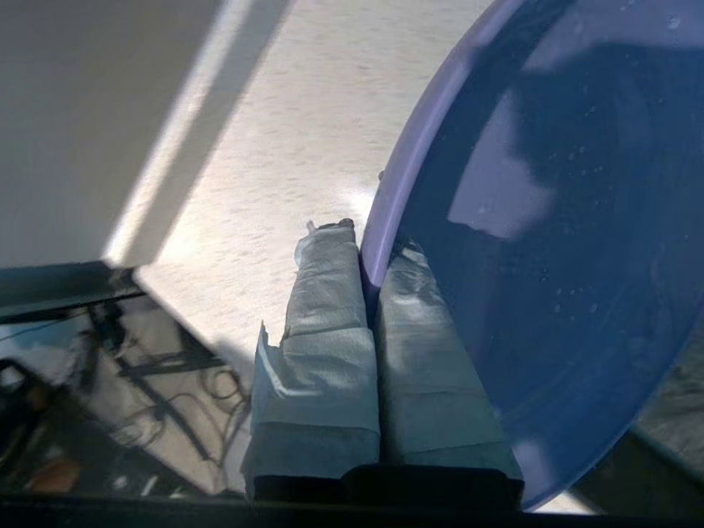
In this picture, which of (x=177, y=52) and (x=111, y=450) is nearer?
(x=177, y=52)

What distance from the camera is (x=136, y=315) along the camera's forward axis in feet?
4.517

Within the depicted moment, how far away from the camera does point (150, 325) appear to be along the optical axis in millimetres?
1360

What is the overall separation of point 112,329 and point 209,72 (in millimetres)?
1300

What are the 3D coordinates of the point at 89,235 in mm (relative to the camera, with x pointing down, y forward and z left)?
(-21, 335, 193)

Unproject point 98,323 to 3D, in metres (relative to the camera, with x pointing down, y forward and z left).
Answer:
(0.184, 1.418, 0.788)

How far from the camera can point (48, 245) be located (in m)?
0.311

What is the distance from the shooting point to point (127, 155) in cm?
31.9

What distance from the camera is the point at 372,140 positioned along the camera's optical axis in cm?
32.7

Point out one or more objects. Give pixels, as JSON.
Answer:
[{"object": "plate", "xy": [578, 242]}]

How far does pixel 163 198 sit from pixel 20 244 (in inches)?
3.97

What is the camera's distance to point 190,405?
4.257 feet

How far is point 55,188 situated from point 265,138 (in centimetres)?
14.6

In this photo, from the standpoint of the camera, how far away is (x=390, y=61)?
318 millimetres

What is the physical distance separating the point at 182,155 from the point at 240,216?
0.062m

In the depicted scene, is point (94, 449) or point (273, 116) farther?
point (94, 449)

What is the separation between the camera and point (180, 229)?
1.242ft

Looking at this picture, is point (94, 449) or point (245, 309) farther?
point (94, 449)
